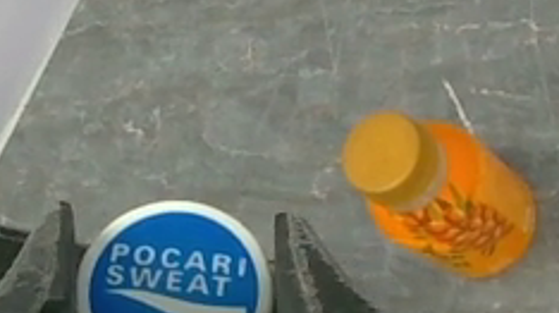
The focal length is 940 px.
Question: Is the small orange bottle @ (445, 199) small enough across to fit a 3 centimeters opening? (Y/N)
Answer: N

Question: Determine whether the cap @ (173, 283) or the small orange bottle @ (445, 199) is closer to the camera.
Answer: the cap

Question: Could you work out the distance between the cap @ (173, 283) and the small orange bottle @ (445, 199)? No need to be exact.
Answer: about 0.32 meters

